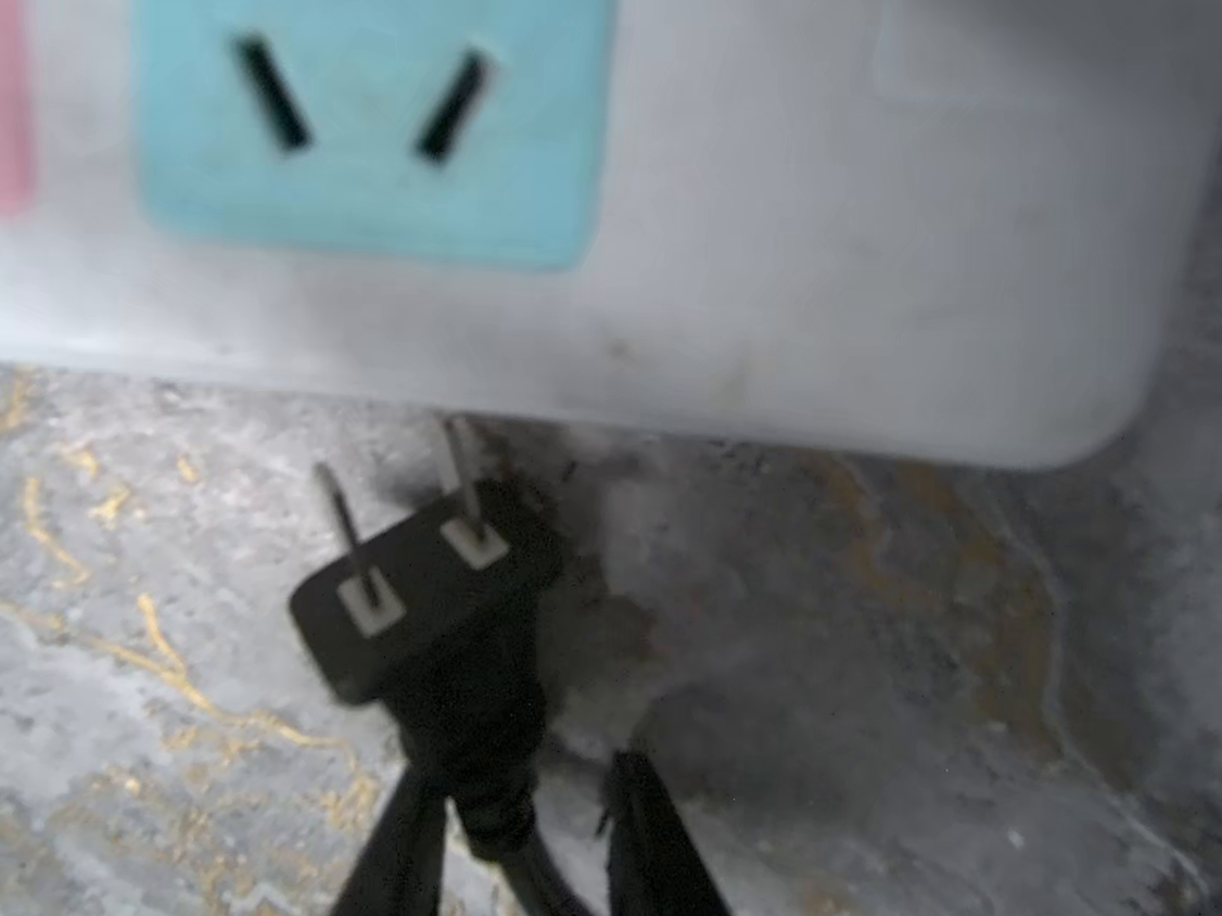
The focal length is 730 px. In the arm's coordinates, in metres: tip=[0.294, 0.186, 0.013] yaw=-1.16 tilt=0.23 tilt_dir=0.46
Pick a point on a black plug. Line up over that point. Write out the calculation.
Black plug: at (414, 619)
Going straight down, the gripper lands at: (541, 800)
Error right in the image ≈ -0.014 m
Error up in the image ≈ 0.030 m
Image right, in the arm's axes = (cos(yaw), sin(yaw)) = (cos(-1.16), sin(-1.16)) = (0.399, -0.917)
Image up, in the arm's axes = (-sin(yaw), cos(yaw)) = (0.917, 0.399)
Move = error right · image right + error up · image up = -0.014 · (0.399, -0.917) + 0.030 · (0.917, 0.399) = (0.022, 0.025) m
Target = tip + move = (0.294, 0.186) + (0.022, 0.025) = (0.316, 0.211) m
Distance to move = √(0.022² + 0.025²) = 0.033 m
Lined up to begin with (within 0.02 m)? 0.033 ≥ 0.02, so no
